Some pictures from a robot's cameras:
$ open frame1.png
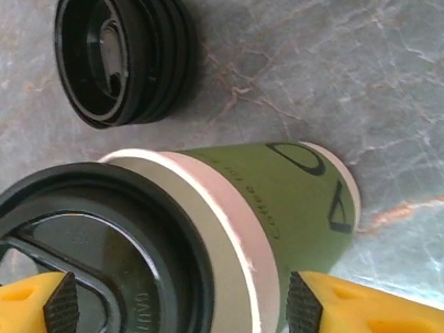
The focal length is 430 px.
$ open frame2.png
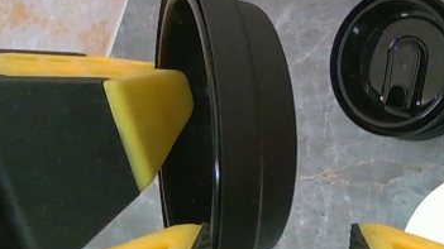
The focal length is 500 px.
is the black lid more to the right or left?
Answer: Right.
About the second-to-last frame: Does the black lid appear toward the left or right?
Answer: Left.
